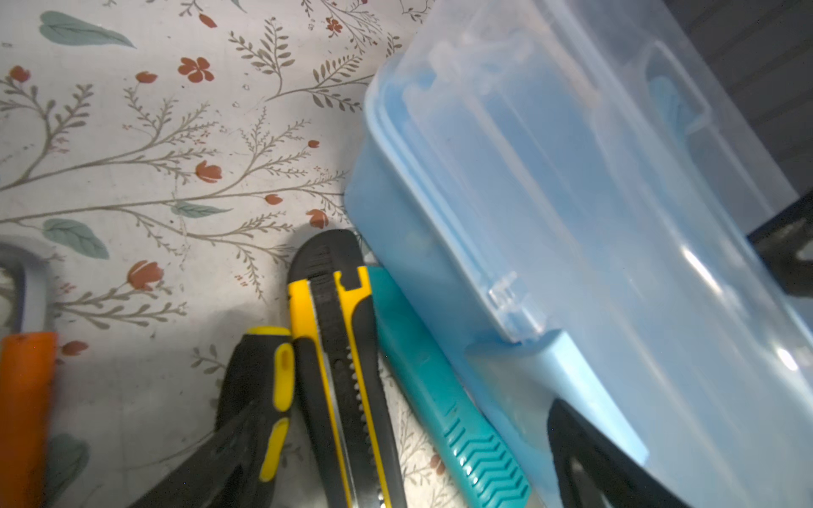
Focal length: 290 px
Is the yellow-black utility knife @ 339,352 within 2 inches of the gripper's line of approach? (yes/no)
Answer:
yes
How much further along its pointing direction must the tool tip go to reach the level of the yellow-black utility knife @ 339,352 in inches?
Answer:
The yellow-black utility knife @ 339,352 is 1.3 inches ahead.
